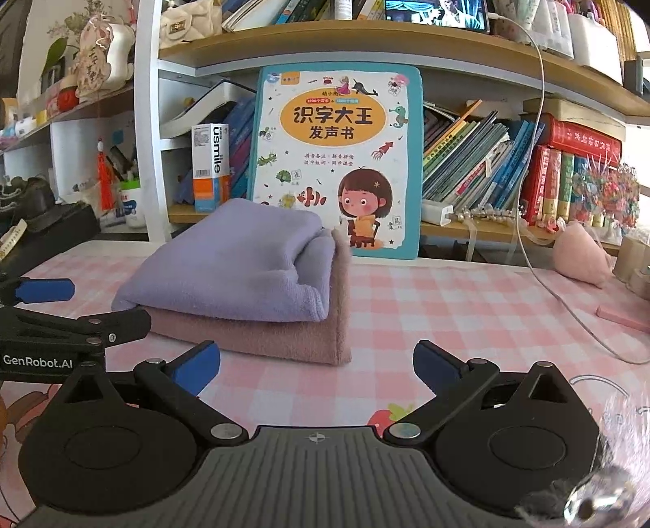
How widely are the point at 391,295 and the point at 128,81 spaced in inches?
23.21

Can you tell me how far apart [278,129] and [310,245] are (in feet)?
0.705

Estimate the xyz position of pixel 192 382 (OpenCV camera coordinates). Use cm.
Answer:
(-4.3, 4.0, 9.7)

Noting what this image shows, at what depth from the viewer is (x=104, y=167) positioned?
1.552ft

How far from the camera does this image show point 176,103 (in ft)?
1.574

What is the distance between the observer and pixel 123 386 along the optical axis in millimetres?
71

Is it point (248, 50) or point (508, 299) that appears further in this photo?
point (248, 50)

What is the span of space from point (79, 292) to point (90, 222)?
1.021 feet

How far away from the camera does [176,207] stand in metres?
0.494

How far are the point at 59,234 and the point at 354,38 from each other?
2.043 feet

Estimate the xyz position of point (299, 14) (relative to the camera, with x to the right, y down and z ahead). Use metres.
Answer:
(-0.024, -0.416, 0.361)

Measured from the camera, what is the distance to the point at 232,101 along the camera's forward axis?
433mm

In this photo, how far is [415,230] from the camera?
1.259ft

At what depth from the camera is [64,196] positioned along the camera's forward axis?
566 millimetres

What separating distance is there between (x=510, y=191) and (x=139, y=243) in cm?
63.9

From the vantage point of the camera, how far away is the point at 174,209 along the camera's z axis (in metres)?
0.485

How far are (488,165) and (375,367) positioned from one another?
387 millimetres

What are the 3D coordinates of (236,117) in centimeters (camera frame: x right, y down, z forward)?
(-13.2, -26.1, 45.7)

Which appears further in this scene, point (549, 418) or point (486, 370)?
point (486, 370)

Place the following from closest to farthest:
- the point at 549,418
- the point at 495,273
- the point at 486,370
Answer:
the point at 549,418 < the point at 486,370 < the point at 495,273

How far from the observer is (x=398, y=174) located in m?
0.378

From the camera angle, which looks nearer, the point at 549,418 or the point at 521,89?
the point at 549,418

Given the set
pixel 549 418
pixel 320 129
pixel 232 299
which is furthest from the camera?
pixel 320 129
